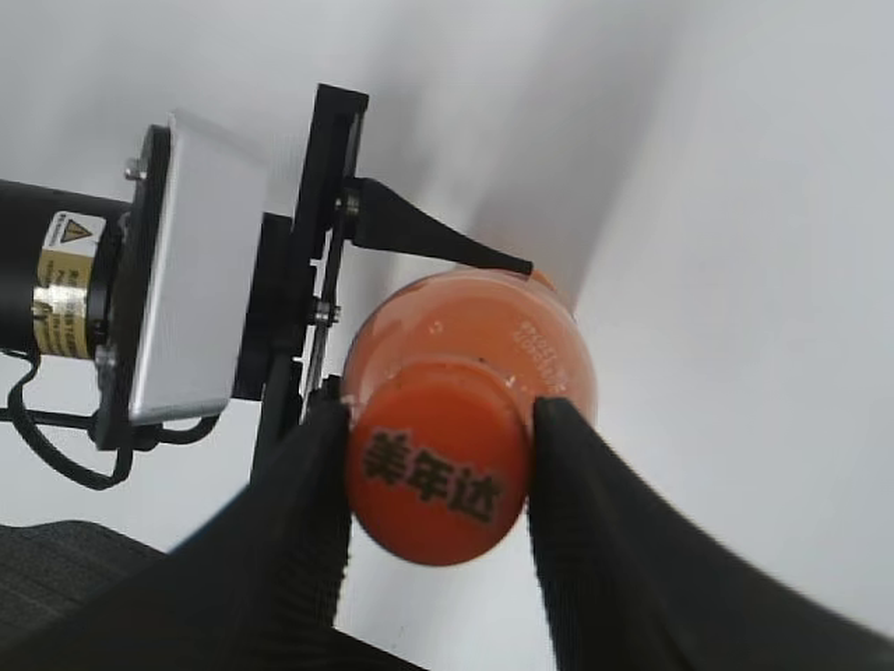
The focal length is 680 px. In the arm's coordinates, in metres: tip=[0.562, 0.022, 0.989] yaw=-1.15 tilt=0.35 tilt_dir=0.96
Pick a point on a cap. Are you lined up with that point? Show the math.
Cap: pixel (437, 477)
Where the gripper would land: (443, 453)
Error right in the picture ≈ 0.002 m
Error up in the picture ≈ 0.002 m
Picture right, in the arm's axes = (cos(yaw), sin(yaw)) = (cos(-1.15), sin(-1.15)) = (0.408, -0.913)
Picture up, in the arm's axes = (-sin(yaw), cos(yaw)) = (0.913, 0.408)
Move = error right × picture right + error up × picture up = 0.002 × (0.408, -0.913) + 0.002 × (0.913, 0.408) = (0.003, -0.001) m
New position = tip + move = (0.562, 0.022) + (0.003, -0.001) = (0.565, 0.021) m
Length of the move = √(0.003² + (-0.001)²) = 0.003 m
Lined up (within 0.02 m)? 0.003 < 0.02, so yes
